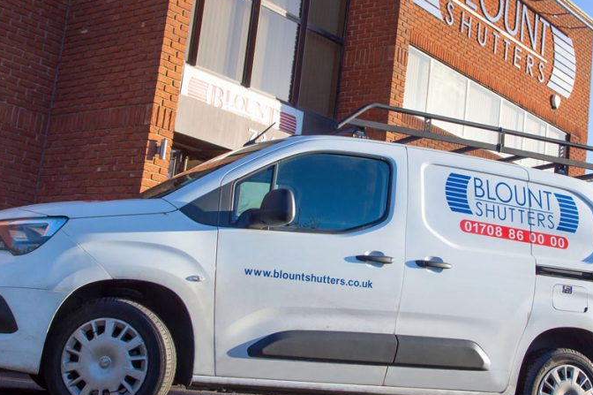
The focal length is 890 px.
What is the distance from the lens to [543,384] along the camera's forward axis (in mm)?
6037

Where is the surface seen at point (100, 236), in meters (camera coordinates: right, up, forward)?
(-1.15, -0.23, 5.25)

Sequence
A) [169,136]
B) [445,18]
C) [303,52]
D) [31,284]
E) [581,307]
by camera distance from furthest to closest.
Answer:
1. [445,18]
2. [303,52]
3. [169,136]
4. [581,307]
5. [31,284]

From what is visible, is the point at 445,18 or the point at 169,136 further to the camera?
the point at 445,18

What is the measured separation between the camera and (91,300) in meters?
5.25

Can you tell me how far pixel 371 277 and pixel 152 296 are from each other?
1363 mm

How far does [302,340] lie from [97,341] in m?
1.20

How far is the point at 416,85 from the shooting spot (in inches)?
585

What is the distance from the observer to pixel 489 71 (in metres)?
16.4

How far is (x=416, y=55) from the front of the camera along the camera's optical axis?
14887 millimetres

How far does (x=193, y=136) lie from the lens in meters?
10.8

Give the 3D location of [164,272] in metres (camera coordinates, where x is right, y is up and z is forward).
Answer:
(-0.77, -0.44, 5.24)

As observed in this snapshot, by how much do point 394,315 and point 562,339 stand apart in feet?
4.82

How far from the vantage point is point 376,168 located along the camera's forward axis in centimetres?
593

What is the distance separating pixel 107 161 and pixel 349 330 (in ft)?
18.0

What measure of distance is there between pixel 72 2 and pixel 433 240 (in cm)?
731

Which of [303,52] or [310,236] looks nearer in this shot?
[310,236]

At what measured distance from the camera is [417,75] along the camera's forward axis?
14.9 meters

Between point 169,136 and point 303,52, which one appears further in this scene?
point 303,52

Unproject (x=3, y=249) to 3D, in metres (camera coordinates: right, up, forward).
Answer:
(-1.72, -0.30, 5.28)

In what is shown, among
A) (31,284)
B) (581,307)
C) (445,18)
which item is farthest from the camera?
(445,18)

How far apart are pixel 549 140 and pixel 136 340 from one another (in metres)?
3.33

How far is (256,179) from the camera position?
5.61 meters
